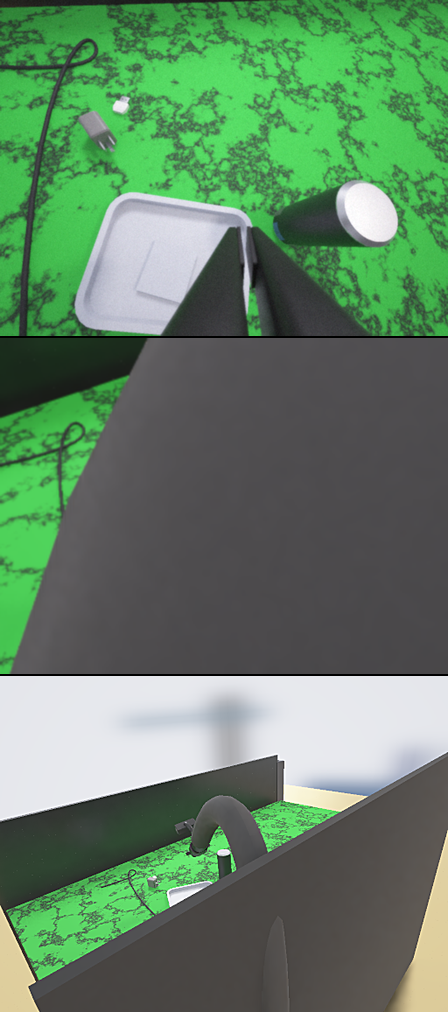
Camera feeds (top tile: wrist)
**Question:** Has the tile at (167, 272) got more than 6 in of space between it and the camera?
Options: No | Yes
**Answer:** Yes

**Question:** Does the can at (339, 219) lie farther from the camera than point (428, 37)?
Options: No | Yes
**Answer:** No

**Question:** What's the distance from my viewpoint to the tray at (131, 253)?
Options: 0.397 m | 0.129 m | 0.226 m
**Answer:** 0.226 m

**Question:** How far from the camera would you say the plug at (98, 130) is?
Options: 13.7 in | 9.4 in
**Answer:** 9.4 in

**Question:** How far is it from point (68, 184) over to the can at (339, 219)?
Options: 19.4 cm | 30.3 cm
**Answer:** 30.3 cm

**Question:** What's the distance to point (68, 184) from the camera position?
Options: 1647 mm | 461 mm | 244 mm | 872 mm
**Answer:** 244 mm

